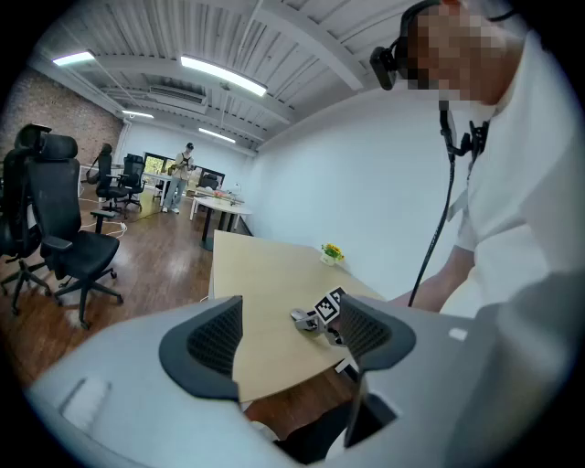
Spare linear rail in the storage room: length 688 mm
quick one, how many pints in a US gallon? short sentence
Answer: There are 8 US pints in a US gallon.
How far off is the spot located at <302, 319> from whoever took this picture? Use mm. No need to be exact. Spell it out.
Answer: Four hundred eight millimetres
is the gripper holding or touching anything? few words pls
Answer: Nothing, the jaws are open
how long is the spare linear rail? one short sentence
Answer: The spare linear rail is 688 mm long.
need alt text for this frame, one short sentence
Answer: A wide-angle gripper view of an office with a light wooden table, black swivel chairs and people standing nearby.
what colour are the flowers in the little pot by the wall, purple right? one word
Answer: Yellow
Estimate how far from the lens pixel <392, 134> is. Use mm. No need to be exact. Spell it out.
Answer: Nine hundred eleven millimetres
